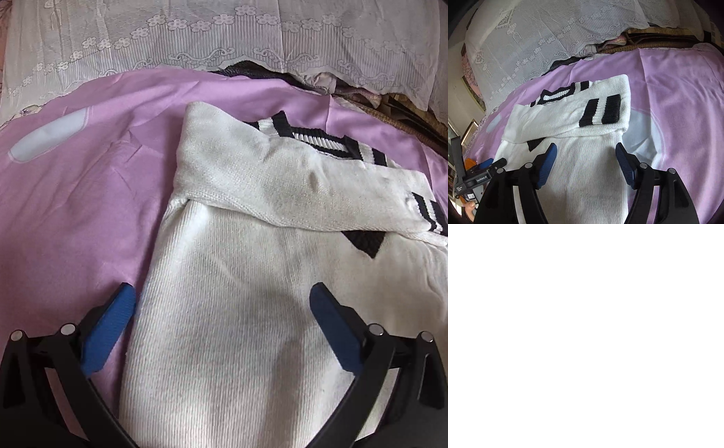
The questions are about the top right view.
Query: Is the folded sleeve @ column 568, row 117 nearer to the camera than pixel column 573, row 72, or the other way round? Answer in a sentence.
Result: Out of pixel column 573, row 72 and the folded sleeve @ column 568, row 117, closest to the camera is the folded sleeve @ column 568, row 117.
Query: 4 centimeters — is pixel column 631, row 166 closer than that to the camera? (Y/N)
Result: N.
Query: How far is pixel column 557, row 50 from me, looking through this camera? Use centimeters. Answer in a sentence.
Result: Looking through the camera, pixel column 557, row 50 is about 50 centimeters away.
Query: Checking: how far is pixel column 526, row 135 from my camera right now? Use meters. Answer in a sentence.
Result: Looking through the camera, pixel column 526, row 135 is about 0.21 meters away.
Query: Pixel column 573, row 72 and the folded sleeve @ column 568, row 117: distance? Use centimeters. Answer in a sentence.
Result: The vector from pixel column 573, row 72 to the folded sleeve @ column 568, row 117 has a length of 22 centimeters.
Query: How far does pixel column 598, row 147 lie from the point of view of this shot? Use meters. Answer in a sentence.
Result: Pixel column 598, row 147 appears at a camera distance of 0.13 meters.
